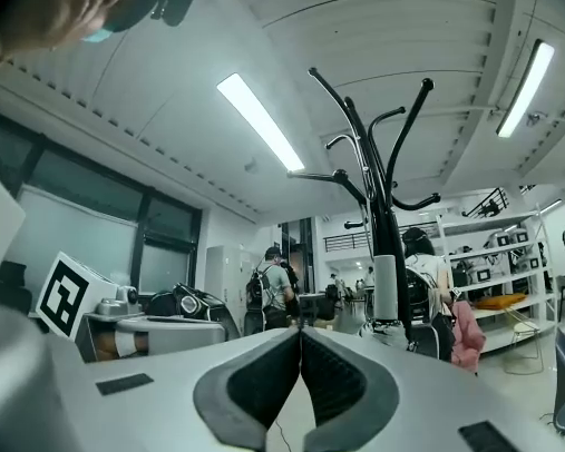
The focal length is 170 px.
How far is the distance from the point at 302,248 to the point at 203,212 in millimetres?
2681

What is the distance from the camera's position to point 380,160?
32.2cm

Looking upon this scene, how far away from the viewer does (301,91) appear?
4.437ft

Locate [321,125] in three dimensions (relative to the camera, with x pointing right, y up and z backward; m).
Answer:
(0.405, 1.117, -1.690)

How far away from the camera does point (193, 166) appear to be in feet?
7.587

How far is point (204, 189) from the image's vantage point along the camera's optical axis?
2.656m

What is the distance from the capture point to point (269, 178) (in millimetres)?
2641

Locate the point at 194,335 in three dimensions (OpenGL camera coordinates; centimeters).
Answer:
(-8.8, -10.3, -13.4)

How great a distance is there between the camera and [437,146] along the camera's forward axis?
163.6cm

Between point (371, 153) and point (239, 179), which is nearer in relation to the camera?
point (371, 153)

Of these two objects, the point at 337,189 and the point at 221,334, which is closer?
the point at 221,334

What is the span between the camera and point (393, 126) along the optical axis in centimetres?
155.2

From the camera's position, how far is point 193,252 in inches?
103.20

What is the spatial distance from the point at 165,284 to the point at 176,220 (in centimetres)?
100.9

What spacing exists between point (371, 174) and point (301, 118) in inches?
58.65

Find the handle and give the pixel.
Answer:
[387,285]

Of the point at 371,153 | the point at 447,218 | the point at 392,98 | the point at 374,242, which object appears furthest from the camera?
the point at 447,218

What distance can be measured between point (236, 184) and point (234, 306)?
193.6 centimetres
